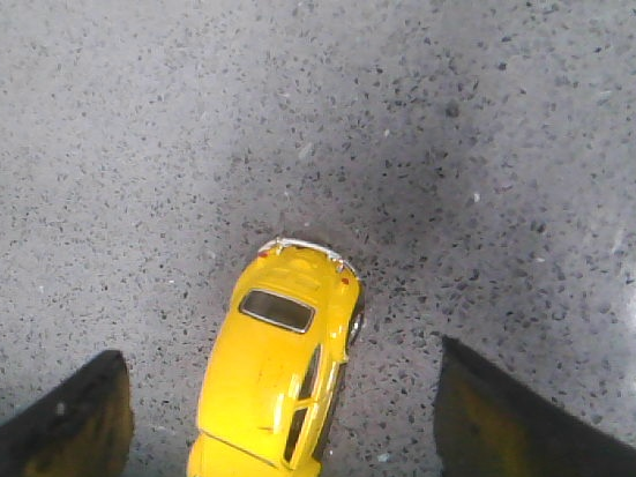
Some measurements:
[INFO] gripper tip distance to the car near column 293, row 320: 0.073 m.
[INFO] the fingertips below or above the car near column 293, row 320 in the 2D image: Below.
